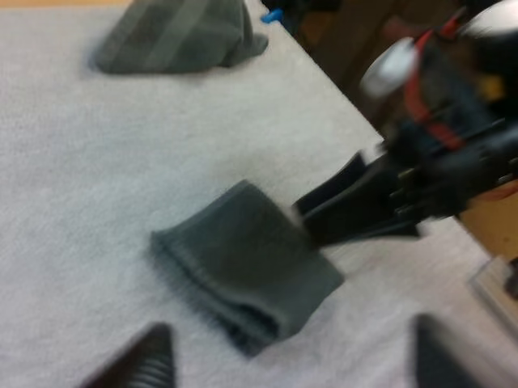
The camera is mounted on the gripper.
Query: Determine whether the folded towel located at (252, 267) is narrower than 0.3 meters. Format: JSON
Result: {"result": true}
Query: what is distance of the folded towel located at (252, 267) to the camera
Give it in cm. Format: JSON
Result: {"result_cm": 44.1}
